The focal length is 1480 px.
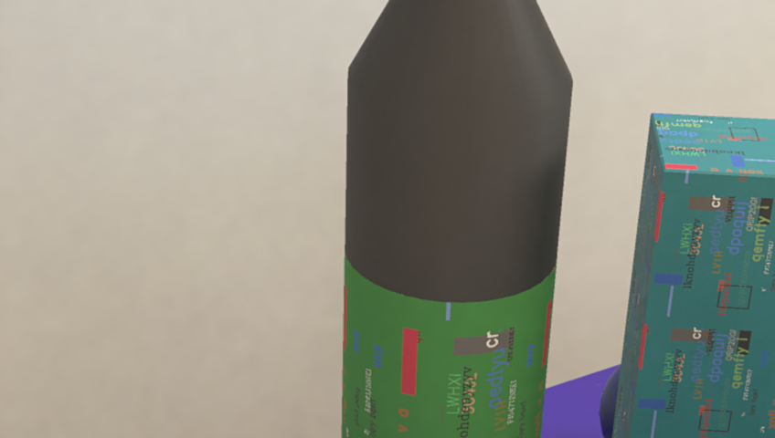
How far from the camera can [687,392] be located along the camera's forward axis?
0.590m

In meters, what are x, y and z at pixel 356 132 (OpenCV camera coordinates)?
(-0.012, -0.033, 0.568)

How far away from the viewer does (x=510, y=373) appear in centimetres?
59.8

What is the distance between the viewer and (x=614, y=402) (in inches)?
27.80

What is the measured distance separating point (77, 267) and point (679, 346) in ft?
1.450

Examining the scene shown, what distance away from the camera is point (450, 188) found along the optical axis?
552 mm

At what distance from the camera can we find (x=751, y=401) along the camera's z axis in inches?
23.22

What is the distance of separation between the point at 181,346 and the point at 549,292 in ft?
1.377

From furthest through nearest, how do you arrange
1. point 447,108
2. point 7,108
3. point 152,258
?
point 152,258 > point 7,108 > point 447,108

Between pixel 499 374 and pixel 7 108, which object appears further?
pixel 7 108

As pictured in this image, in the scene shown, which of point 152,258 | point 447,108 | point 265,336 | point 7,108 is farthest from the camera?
point 265,336

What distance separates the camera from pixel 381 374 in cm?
60.1

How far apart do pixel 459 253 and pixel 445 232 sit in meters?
0.010

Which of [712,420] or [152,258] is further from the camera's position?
[152,258]

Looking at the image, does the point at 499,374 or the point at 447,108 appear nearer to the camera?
the point at 447,108

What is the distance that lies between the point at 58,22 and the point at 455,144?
364 mm

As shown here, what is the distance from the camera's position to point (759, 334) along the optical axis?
0.576m

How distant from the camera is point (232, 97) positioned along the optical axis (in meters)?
0.908

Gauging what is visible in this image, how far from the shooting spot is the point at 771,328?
574 millimetres

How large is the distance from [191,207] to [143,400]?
0.453ft

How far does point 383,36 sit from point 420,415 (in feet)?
0.511

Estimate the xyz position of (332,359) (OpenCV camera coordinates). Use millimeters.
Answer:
(-39, 99, 1039)

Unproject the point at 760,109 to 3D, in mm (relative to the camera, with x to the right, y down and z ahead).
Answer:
(294, -86, 1163)
